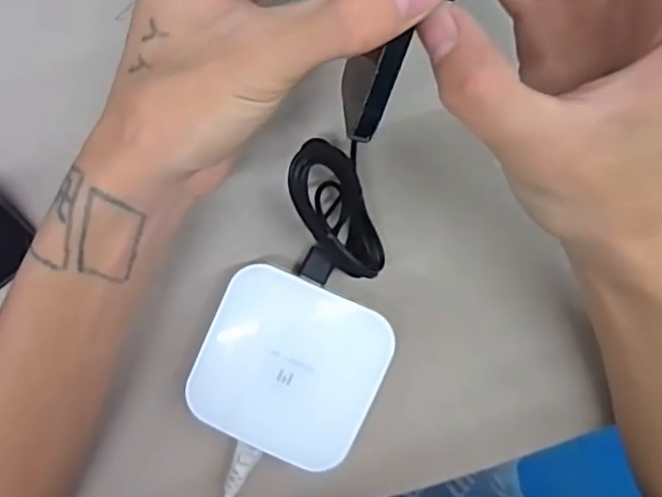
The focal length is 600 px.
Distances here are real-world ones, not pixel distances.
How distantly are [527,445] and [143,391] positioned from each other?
20.7 centimetres

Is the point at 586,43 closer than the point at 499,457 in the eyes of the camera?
Yes

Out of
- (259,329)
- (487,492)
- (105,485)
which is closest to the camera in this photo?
(259,329)

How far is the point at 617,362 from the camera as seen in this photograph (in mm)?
296

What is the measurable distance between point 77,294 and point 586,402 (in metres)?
0.264

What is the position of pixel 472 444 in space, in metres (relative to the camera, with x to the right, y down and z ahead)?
(0.072, 0.104, 0.349)

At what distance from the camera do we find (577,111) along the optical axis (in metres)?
0.197

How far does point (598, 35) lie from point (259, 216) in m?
0.175

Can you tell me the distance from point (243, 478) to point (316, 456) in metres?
0.043

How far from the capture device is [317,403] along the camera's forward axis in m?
0.313

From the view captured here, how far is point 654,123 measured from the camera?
203 mm

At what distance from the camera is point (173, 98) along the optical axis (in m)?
0.189

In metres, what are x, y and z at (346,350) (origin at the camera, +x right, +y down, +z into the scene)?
(0.005, 0.050, 0.312)

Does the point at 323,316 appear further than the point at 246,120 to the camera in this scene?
Yes

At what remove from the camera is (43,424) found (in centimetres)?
24.6

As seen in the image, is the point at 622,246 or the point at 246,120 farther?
the point at 622,246

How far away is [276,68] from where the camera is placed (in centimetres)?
18.2

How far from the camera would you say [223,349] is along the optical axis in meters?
0.308

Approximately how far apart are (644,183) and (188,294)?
21.8 centimetres

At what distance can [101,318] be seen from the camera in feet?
0.765

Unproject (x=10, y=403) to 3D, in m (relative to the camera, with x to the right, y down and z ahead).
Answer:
(-0.132, 0.064, 0.232)

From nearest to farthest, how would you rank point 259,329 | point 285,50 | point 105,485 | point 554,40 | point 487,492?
1. point 285,50
2. point 554,40
3. point 259,329
4. point 105,485
5. point 487,492

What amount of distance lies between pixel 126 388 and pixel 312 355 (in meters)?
0.108
